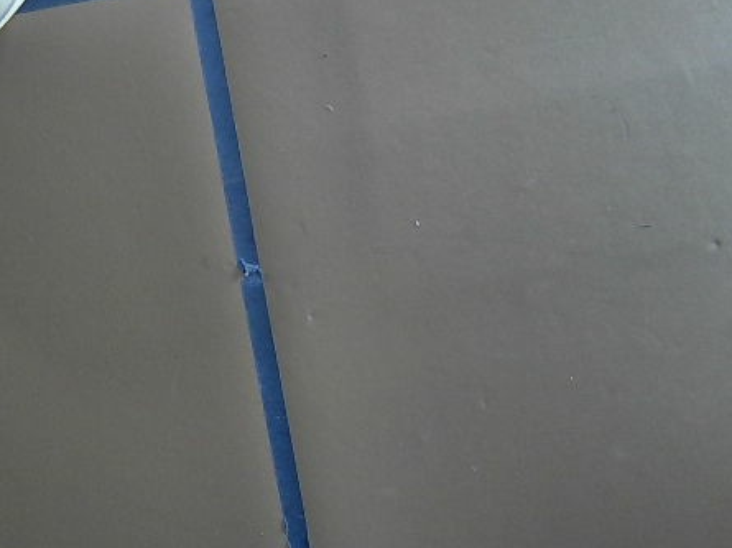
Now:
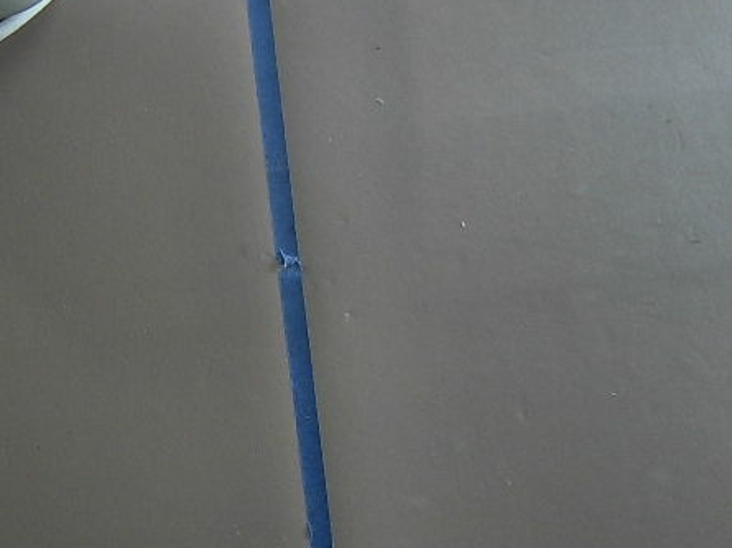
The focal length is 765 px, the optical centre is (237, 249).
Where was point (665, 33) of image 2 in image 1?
[607, 23]
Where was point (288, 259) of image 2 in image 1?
[249, 267]
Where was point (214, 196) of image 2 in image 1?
[174, 210]
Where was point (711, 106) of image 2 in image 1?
[655, 92]
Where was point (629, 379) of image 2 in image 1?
[586, 363]
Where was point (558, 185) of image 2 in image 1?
[508, 179]
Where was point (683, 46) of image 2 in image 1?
[625, 35]
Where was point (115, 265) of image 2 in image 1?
[83, 283]
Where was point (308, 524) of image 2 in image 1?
[284, 518]
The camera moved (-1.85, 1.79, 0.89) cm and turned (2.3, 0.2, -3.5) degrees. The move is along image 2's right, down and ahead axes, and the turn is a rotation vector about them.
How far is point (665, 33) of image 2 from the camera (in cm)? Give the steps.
Match in image 1: (607, 23)
Lens distortion: small
Without the rotation = (607, 23) rotated by (-2.3, -0.2, 3.5) degrees = (612, 79)
Disparity in x = 612 − 665 = -53 px
Pixels from centre = 612 − 237 = 375 px
Depth = (focal length × move right − pixels from centre × move ahead) / disparity = (765 × (-1.85) − 375 × 0.89) / (-53) = (-1415.25 − 333.75) / (-53) = -1749 / (-53) = 33.0 cm
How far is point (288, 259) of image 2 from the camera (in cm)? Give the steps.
Match in image 1: (249, 267)
Lens distortion: small
Without the rotation = (249, 267) rotated by (-2.3, -0.2, 3.5) degrees = (244, 298)
Disparity in x = 244 − 288 = -44 px
Pixels from centre = 244 − 237 = 7 px
Depth = (focal length × move right − pixels from centre × move ahead) / disparity = (765 × (-1.85) − 7 × 0.89) / (-44) = (-1415.25 − 6.23) / (-44) = -1421.48 / (-44) = 32.3 cm
